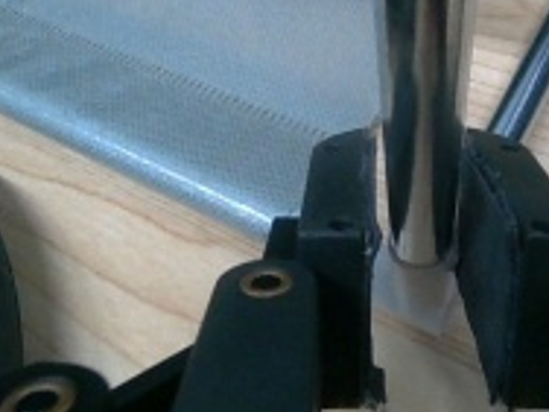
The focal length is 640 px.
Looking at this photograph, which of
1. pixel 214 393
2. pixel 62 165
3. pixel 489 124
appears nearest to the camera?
pixel 214 393

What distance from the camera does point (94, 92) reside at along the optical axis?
0.166 m

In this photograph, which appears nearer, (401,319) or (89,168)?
(401,319)

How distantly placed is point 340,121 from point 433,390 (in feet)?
0.211

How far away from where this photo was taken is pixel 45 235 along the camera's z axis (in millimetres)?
149

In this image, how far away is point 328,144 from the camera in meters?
0.097

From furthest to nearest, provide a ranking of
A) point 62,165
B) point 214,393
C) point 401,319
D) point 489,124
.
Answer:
point 62,165 → point 489,124 → point 401,319 → point 214,393

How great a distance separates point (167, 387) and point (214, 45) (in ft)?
0.388

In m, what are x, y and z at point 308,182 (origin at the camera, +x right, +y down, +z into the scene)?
(0.005, -0.003, 0.088)

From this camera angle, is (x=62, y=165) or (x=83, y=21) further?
(x=83, y=21)

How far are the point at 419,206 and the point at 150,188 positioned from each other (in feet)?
0.266

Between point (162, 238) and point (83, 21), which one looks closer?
point (162, 238)

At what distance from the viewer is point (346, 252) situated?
7.6 centimetres

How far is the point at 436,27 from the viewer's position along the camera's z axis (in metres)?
0.064

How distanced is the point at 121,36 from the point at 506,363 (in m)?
0.139

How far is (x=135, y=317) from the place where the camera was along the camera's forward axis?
13.4cm

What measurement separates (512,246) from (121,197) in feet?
0.331

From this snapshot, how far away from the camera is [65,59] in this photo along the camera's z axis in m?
0.174

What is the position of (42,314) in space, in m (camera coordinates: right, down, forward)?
(-0.047, 0.022, 0.139)

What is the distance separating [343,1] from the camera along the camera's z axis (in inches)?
6.67

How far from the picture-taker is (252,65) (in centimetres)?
16.3

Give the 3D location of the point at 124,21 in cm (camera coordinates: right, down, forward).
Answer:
(-4.1, -5.2, 18.0)

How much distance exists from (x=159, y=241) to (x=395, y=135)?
78 mm
